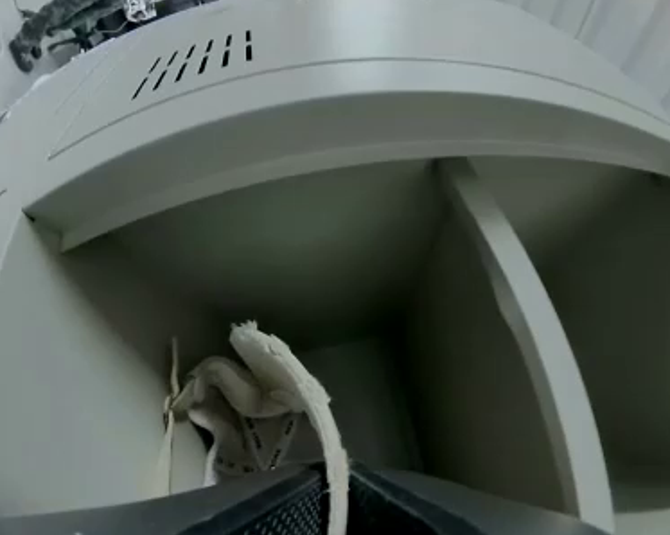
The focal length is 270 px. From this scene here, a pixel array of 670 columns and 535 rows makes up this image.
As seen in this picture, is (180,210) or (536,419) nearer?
(536,419)

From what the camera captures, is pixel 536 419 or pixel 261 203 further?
pixel 261 203

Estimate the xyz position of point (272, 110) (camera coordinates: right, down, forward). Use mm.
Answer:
(-20, -52, 86)

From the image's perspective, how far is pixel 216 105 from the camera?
3.48 inches

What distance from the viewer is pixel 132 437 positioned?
10.0 cm

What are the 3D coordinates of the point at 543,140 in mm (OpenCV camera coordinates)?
(95, -64, 107)

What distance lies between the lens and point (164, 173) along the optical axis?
9.0cm

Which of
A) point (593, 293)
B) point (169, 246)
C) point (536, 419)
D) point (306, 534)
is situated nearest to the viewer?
point (306, 534)

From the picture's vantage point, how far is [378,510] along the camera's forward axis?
6.6cm

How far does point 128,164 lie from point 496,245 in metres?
0.155

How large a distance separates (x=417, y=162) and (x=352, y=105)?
7.9 centimetres

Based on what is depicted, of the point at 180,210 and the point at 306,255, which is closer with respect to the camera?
the point at 180,210

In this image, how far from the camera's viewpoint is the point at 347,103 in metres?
0.090

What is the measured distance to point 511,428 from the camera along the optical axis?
11.5 centimetres

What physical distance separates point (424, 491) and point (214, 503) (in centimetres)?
6.5

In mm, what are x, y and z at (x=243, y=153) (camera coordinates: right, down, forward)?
(-32, -41, 93)

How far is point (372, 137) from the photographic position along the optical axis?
0.325 feet

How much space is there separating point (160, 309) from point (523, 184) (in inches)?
10.66

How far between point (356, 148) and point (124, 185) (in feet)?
0.283

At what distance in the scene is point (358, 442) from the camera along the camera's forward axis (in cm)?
34.8

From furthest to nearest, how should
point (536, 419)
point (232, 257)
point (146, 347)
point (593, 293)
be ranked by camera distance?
point (593, 293) → point (232, 257) → point (146, 347) → point (536, 419)

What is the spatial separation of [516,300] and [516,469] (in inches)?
3.77

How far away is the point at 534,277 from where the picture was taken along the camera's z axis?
0.364 feet
